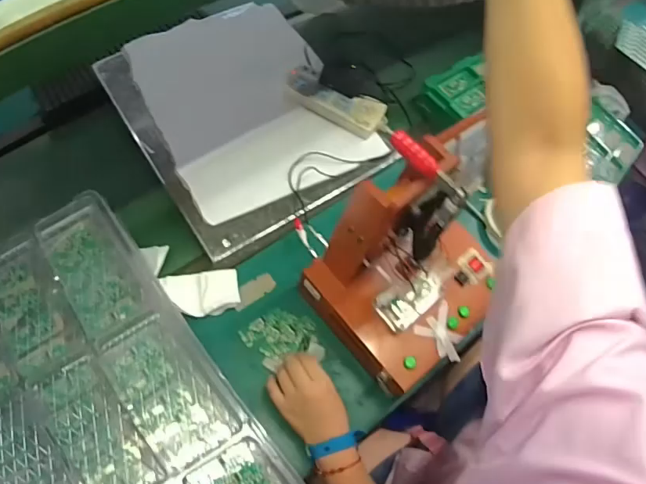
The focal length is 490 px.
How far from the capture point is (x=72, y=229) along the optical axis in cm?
57.3

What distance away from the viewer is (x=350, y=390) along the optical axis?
0.668 meters

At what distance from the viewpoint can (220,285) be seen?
684mm

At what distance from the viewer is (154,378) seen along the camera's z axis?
1.665 ft

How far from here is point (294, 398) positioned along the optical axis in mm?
553

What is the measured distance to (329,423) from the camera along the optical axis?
1.811ft

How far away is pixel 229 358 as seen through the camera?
2.106ft

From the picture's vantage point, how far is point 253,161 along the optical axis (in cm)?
77.8

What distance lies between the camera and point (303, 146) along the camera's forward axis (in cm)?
79.6
